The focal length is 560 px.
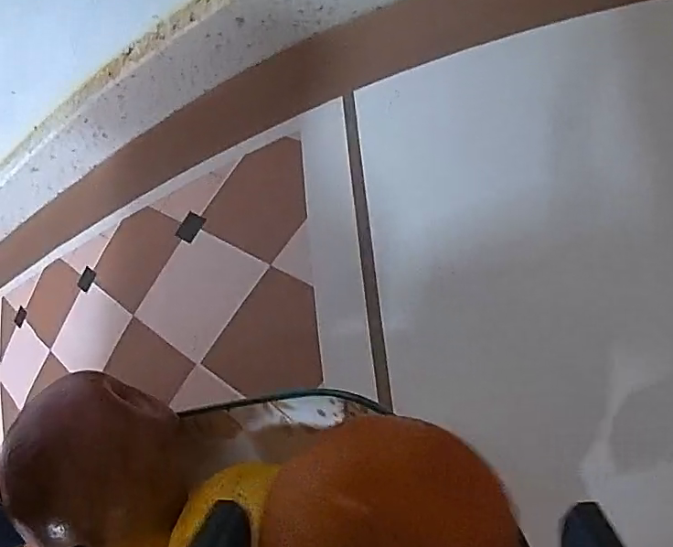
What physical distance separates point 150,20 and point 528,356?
20.3cm

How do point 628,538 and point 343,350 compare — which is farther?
point 343,350

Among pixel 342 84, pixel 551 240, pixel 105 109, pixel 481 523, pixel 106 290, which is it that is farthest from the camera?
pixel 106 290

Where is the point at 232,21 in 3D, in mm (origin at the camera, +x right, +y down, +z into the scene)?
(-44, -104, 213)

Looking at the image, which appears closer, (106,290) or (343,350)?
(343,350)

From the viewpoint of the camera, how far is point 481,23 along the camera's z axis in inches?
7.47

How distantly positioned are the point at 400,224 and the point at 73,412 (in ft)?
0.39

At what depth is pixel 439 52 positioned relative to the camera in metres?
0.20

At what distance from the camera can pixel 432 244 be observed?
18.2cm

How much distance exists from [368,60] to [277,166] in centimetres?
5.5

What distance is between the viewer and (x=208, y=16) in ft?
0.68

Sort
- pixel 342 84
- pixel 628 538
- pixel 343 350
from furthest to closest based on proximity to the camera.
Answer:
1. pixel 342 84
2. pixel 343 350
3. pixel 628 538

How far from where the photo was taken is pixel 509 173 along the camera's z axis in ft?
0.57

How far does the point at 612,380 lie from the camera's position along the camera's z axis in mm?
143

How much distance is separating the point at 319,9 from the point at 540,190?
11.7cm

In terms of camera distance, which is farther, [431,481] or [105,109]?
[105,109]

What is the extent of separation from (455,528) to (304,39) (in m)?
0.21

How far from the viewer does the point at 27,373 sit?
31.1 cm

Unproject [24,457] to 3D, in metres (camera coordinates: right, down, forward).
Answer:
(-0.092, 0.048, 0.139)

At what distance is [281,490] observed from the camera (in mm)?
101

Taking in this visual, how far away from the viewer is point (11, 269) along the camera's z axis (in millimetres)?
349

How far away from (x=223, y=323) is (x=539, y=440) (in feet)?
0.43

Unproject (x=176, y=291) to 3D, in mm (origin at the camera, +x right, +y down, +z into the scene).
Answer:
(-71, 6, 244)
